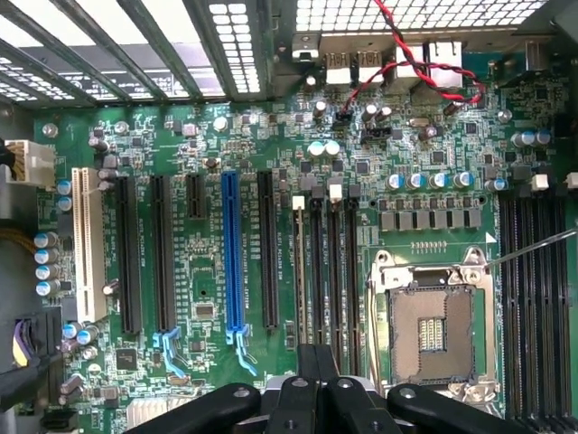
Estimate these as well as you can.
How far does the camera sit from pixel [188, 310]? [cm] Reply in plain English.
Pixel [188, 310] sits 21.2 cm from the camera.
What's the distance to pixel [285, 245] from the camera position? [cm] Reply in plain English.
Judging by eye, pixel [285, 245] is 21.2 cm from the camera.
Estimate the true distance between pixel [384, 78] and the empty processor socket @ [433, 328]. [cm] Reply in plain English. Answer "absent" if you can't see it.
Going straight from pixel [384, 78] to the empty processor socket @ [433, 328] covers 15.1 cm.
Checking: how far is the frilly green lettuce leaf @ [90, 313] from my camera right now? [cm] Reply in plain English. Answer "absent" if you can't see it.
absent
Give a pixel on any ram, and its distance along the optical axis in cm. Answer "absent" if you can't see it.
[298, 272], 21.2 cm
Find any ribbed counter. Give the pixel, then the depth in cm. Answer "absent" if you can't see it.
absent
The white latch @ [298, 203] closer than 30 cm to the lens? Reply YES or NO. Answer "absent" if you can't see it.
YES
